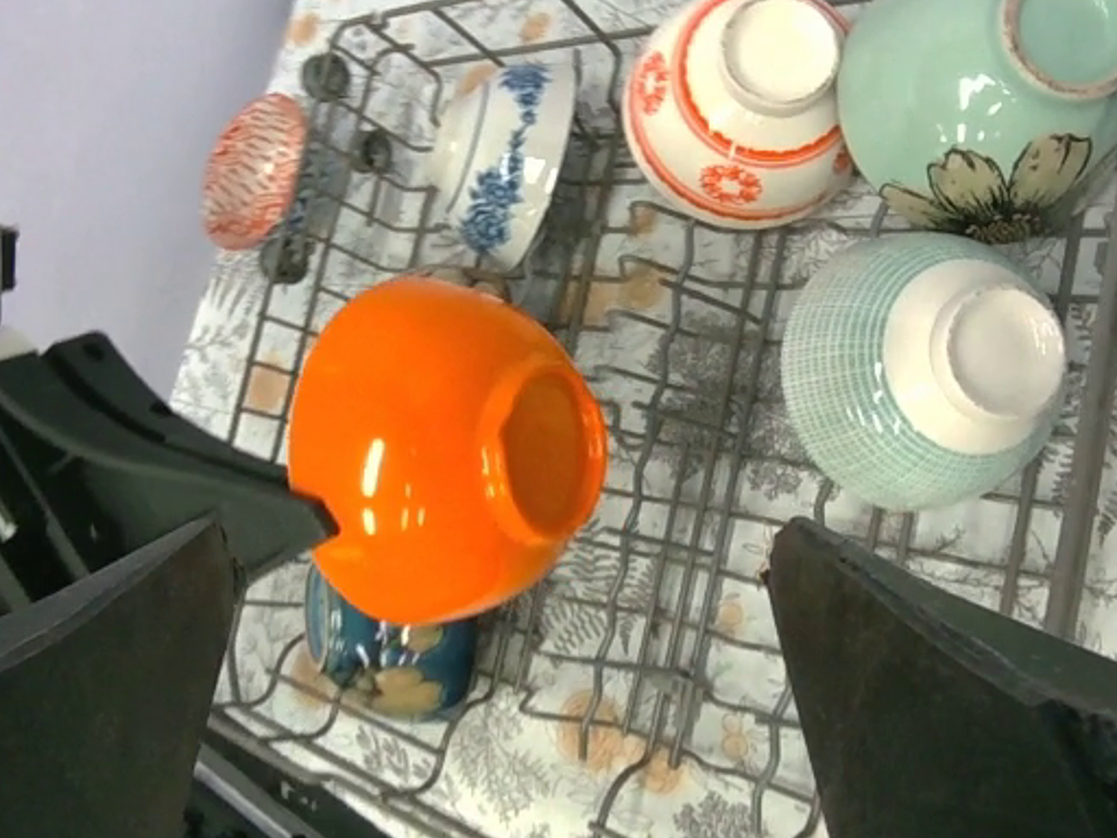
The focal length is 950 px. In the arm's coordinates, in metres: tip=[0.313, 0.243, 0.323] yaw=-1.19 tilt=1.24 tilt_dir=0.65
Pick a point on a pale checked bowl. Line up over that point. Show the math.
Pale checked bowl: pixel (923, 369)
Spot straight below the gripper: (969, 628)
Gap right in the image ≈ 0.017 m (measured parallel to the ground, though from here the point appears left of the landing spot)
Gap up in the image ≈ 0.084 m
Image right, in the arm's axes = (cos(yaw), sin(yaw)) = (cos(-1.19), sin(-1.19)) = (0.372, -0.928)
Image up, in the arm's axes = (-sin(yaw), cos(yaw)) = (0.928, 0.372)
Move = gap right · image right + gap up · image up = 0.017 · (0.372, -0.928) + 0.084 · (0.928, 0.372) = (0.084, 0.015) m
New position = tip + move = (0.313, 0.243) + (0.084, 0.015) = (0.397, 0.258) m
Length of the move = √(0.084² + 0.015²) = 0.085 m
Lined up to begin with (within 0.02 m)? 0.085 ≥ 0.02, so no
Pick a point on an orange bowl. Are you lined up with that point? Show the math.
Orange bowl: pixel (433, 446)
Spot straight below the gripper: (969, 628)
Gap right in the image ≈ -0.082 m
Gap up in the image ≈ 0.043 m
Image right, in the arm's axes = (cos(yaw), sin(yaw)) = (cos(-1.19), sin(-1.19)) = (0.372, -0.928)
Image up, in the arm's axes = (-sin(yaw), cos(yaw)) = (0.928, 0.372)
Move = gap right · image right + gap up · image up = -0.082 · (0.372, -0.928) + 0.043 · (0.928, 0.372) = (0.009, 0.092) m
New position = tip + move = (0.313, 0.243) + (0.009, 0.092) = (0.322, 0.335) m
Length of the move = √(0.009² + 0.092²) = 0.092 m
Lined up (within 0.02 m)? 0.092 ≥ 0.02, so no
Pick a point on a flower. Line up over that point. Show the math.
Flower: pixel (991, 199)
Spot straight below the gripper: (969, 628)
Gap right in the image ≈ 0.042 m
Gap up in the image ≈ 0.156 m
Image right, in the arm's axes = (cos(yaw), sin(yaw)) = (cos(-1.19), sin(-1.19)) = (0.372, -0.928)
Image up, in the arm's axes = (-sin(yaw), cos(yaw)) = (0.928, 0.372)
Move = gap right · image right + gap up · image up = 0.042 · (0.372, -0.928) + 0.156 · (0.928, 0.372) = (0.160, 0.019) m
New position = tip + move = (0.313, 0.243) + (0.160, 0.019) = (0.473, 0.262) m
Length of the move = √(0.160² + 0.019²) = 0.161 m
Lined up to begin with (within 0.02 m)? 0.161 ≥ 0.02, so no
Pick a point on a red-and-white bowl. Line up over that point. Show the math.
Red-and-white bowl: pixel (738, 97)
Spot straight below the gripper: (969, 628)
Gap right in the image ≈ -0.038 m
Gap up in the image ≈ 0.211 m
Image right, in the arm's axes = (cos(yaw), sin(yaw)) = (cos(-1.19), sin(-1.19)) = (0.372, -0.928)
Image up, in the arm's axes = (-sin(yaw), cos(yaw)) = (0.928, 0.372)
Move = gap right · image right + gap up · image up = -0.038 · (0.372, -0.928) + 0.211 · (0.928, 0.372) = (0.182, 0.114) m
New position = tip + move = (0.313, 0.243) + (0.182, 0.114) = (0.495, 0.357) m
Length of the move = √(0.182² + 0.114²) = 0.215 m
Lined up to begin with (within 0.02 m)? 0.215 ≥ 0.02, so no
